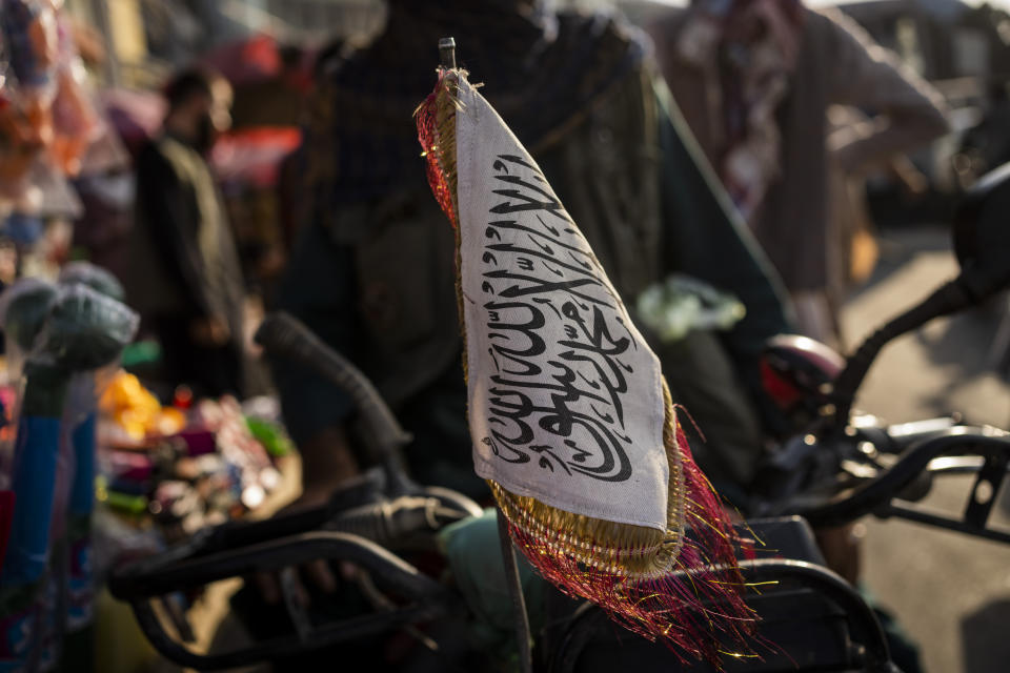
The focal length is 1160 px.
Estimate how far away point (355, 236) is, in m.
1.751
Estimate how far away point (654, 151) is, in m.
1.737
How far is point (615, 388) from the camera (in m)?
0.916
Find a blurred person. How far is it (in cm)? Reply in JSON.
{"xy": [188, 242], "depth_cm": 392.6}
